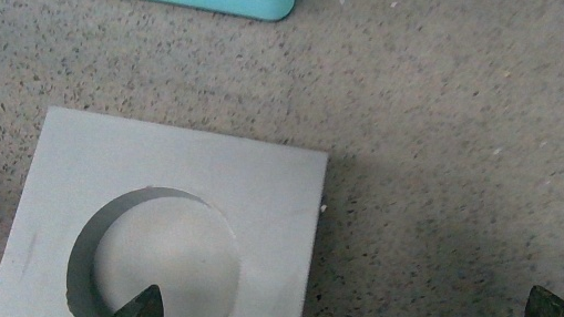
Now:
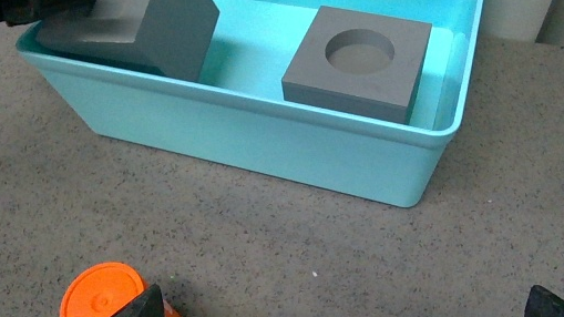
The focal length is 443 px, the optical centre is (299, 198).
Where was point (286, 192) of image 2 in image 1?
[94, 10]
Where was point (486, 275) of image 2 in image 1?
[384, 111]
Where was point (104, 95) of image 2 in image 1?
out of view
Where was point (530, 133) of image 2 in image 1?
out of view
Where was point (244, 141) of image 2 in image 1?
out of view
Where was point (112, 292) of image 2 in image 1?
out of view
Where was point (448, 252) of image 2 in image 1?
[332, 83]
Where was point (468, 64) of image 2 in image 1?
out of view
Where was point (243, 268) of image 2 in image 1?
[36, 133]
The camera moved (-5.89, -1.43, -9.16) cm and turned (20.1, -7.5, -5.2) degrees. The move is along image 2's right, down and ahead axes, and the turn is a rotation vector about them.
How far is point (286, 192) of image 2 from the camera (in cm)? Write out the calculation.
Match in image 1: (94, 10)
Lens distortion: small
Corrected for the turn = (94, 10) rotated by (-20.1, 7.5, 5.2) degrees = (183, 167)
Disparity in x = 183 - 286 = -103 px
Pixels from centre = 183 - 299 = -116 px
Depth = (focal length * move right - pixels from centre * move ahead) / disparity = (443 * (-5.89) - (-116) * (-9.16)) / (-103) = (-2609.27 - 1062.56) / (-103) = -3671.83 / (-103) = 35.6 cm
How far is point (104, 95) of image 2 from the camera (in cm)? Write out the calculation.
Match in image 1: out of view, so can't triangulate
Depth by eye: about 33.2 cm
